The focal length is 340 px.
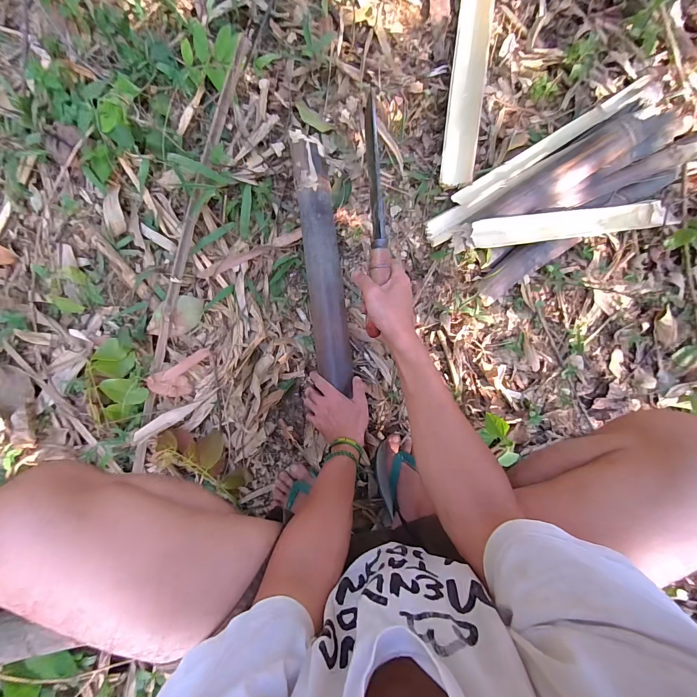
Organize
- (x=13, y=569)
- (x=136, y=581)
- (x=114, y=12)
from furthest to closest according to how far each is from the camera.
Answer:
(x=114, y=12) → (x=136, y=581) → (x=13, y=569)

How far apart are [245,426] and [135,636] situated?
386 mm

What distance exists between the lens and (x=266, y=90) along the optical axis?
0.697 m

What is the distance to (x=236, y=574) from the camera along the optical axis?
376 mm

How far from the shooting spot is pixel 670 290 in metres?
0.773

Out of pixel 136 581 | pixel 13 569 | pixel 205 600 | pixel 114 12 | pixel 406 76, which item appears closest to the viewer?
pixel 13 569

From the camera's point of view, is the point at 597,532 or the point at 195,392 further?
the point at 195,392

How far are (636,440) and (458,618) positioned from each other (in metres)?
0.244

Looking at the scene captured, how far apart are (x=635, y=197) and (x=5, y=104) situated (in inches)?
51.40

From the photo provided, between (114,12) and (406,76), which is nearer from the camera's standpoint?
(114,12)

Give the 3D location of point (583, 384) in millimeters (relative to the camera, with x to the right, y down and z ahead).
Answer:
(529, 81, 762)

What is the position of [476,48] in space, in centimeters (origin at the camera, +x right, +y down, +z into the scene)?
(28.0, -65.8, 74.3)

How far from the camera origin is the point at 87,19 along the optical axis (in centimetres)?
67.4

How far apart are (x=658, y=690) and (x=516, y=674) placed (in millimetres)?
71

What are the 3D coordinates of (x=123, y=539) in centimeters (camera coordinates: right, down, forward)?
(-21.3, 18.0, 32.0)

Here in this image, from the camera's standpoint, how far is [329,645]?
0.269 metres

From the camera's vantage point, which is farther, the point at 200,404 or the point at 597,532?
the point at 200,404

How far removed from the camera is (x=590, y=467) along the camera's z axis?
361 mm

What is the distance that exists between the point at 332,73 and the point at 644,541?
927 millimetres

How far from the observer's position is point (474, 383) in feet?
2.412

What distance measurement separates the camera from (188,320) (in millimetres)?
692

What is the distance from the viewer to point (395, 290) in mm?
465

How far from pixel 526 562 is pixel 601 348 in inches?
26.92
